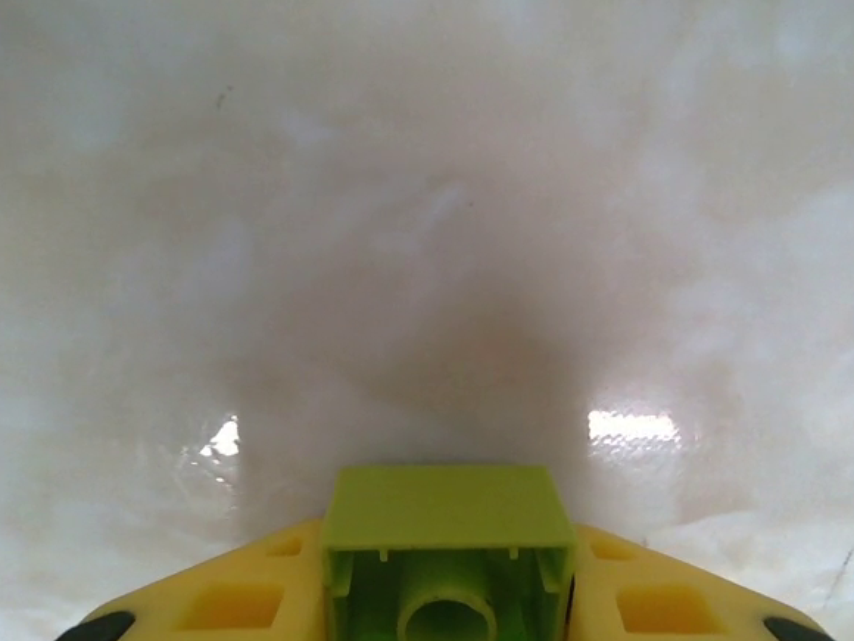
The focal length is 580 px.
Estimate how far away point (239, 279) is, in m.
0.085
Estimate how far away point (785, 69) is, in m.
0.082
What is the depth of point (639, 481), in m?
0.100
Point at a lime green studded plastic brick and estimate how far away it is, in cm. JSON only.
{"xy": [446, 560], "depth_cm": 7.7}
